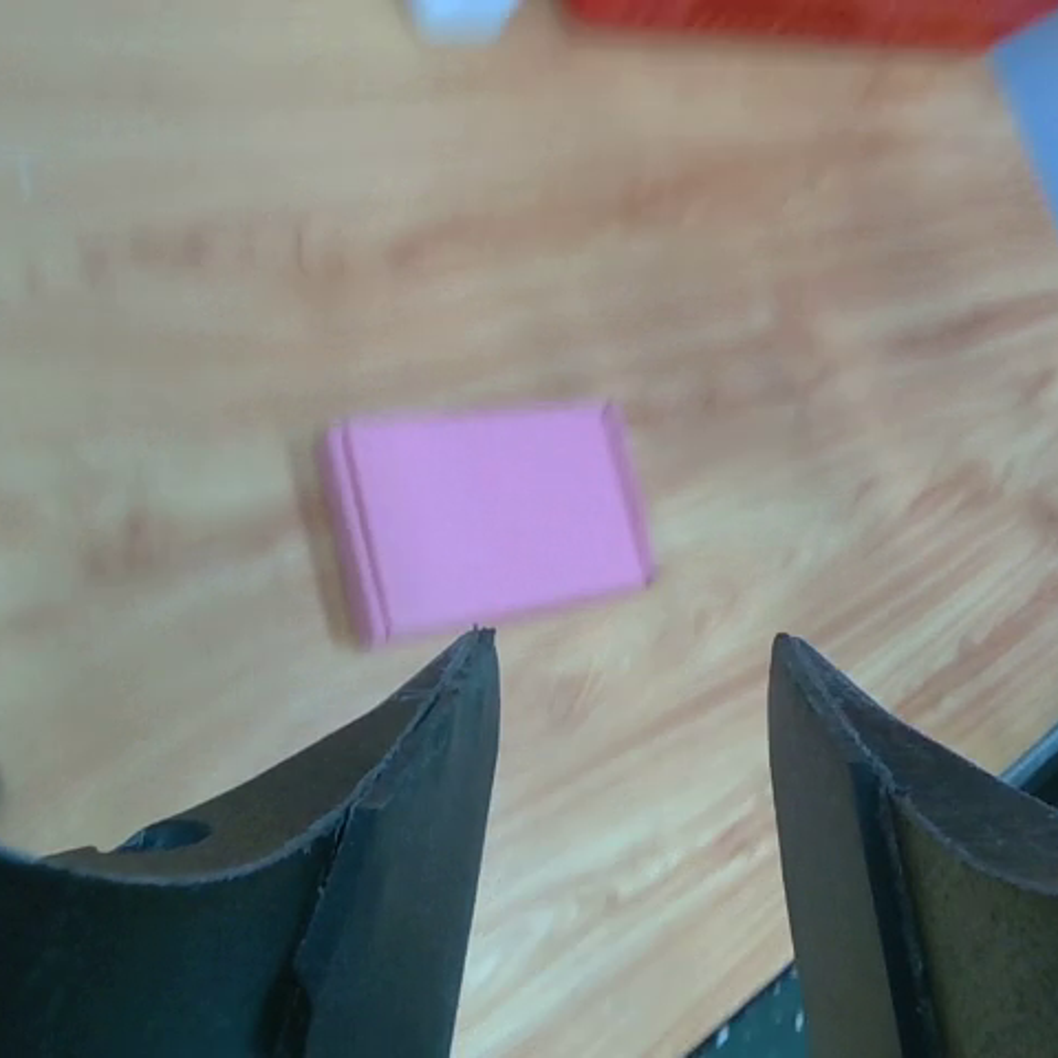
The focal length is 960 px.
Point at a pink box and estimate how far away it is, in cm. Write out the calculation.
Position in the image: (486, 519)
Opposite edges: (467, 415), (504, 621)
Apparent size = sqrt((504 - 467)^2 + (621 - 415)^2) = 209 px
Real size: about 8.3 cm
Distance from the camera = focal length * real size / apparent size = 960 * 8.3 / 209 = 38.1 cm
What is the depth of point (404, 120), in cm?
42.4
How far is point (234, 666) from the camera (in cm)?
33.5
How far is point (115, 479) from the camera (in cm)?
32.7
